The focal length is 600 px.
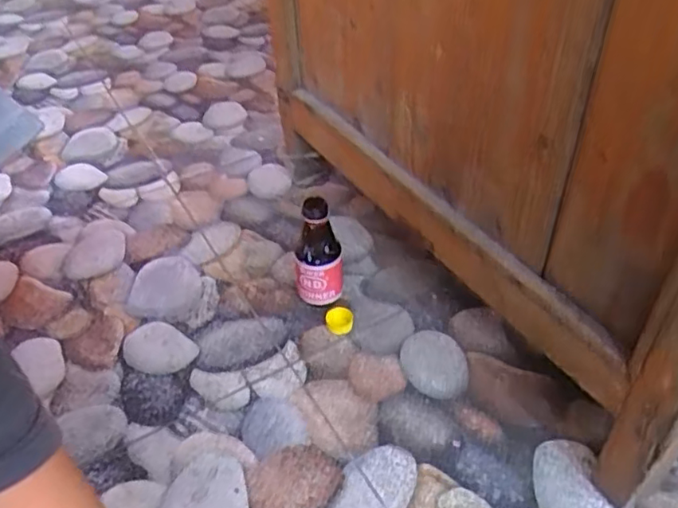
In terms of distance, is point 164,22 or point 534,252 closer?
point 534,252

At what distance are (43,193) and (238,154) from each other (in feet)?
1.060

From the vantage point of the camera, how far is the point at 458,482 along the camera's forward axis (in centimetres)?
54.5

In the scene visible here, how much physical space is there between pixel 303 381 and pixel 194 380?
12.0cm

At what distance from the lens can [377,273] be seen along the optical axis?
30.33 inches

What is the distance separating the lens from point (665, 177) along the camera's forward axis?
378 millimetres

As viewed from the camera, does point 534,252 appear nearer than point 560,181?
No

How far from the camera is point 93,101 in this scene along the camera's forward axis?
1232mm

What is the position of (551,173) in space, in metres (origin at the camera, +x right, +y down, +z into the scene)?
(0.168, -0.064, 0.482)

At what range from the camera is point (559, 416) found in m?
0.600

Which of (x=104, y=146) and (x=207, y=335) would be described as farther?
(x=104, y=146)

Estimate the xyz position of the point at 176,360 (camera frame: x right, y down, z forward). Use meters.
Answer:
(-0.183, 0.120, 0.669)

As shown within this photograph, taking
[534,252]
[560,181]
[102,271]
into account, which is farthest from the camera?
[102,271]

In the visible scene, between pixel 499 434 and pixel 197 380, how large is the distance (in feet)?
1.043

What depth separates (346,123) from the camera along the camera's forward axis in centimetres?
74.2

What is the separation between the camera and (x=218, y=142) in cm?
106.2

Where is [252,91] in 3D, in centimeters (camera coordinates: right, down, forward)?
(-17.5, -32.9, 121.2)

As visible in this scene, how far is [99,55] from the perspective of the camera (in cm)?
137.0

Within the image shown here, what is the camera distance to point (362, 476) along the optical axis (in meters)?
0.550

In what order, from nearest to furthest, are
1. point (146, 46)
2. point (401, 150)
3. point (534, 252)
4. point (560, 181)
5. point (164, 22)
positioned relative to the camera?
point (560, 181) → point (534, 252) → point (401, 150) → point (146, 46) → point (164, 22)

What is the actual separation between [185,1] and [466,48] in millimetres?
1405

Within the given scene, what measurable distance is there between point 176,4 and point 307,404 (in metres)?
1.505

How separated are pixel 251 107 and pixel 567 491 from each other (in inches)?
34.50
